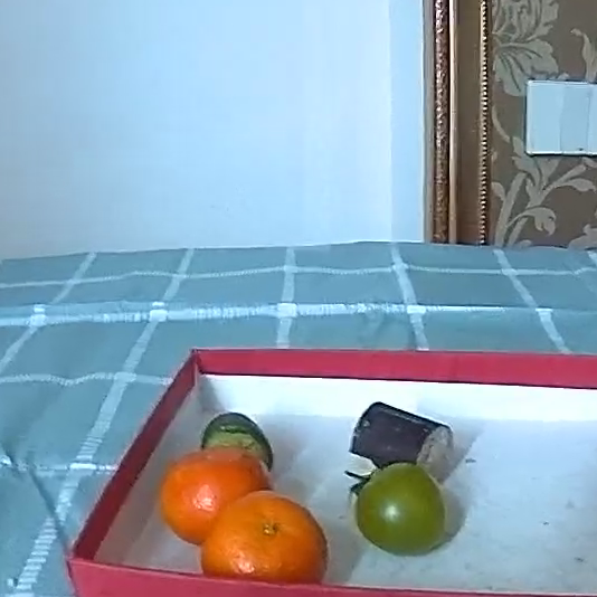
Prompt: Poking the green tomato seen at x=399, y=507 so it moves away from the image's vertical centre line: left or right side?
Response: left

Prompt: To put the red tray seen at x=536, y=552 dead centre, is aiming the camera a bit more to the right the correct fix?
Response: yes

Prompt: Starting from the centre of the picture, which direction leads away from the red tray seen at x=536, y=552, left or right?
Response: left

